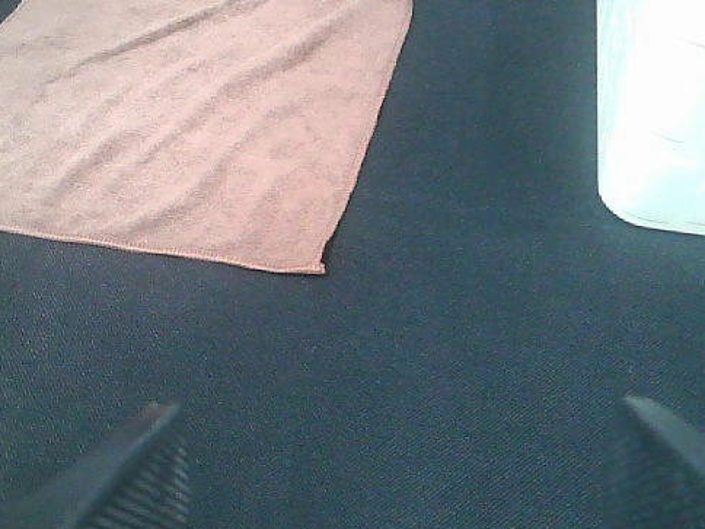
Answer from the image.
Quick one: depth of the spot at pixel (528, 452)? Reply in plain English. The spot at pixel (528, 452) appears at a camera distance of 37.5 cm.
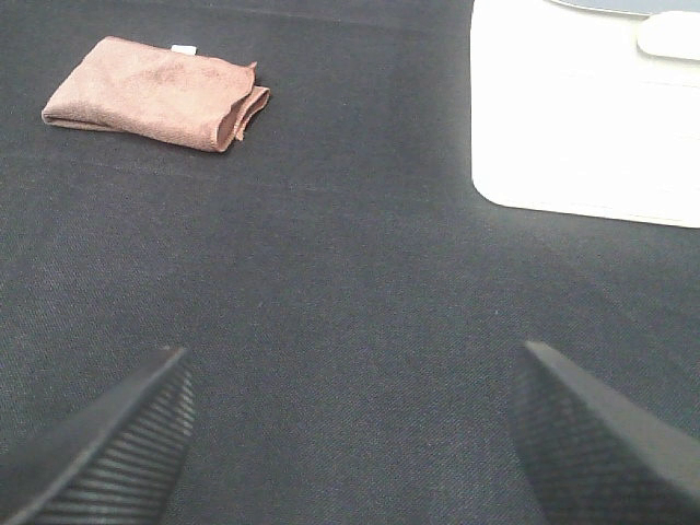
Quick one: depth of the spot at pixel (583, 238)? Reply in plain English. The spot at pixel (583, 238) appears at a camera distance of 46.5 cm.
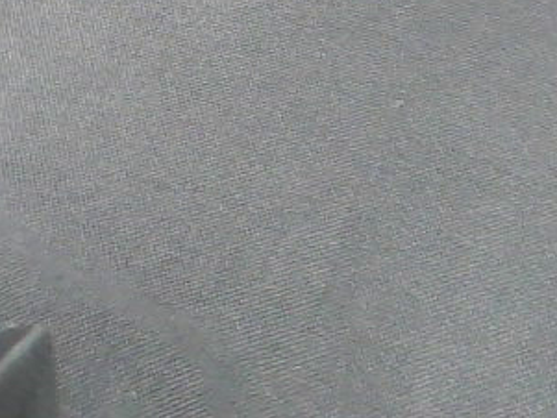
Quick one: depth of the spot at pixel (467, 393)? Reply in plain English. The spot at pixel (467, 393) appears at a camera distance of 33.3 cm.
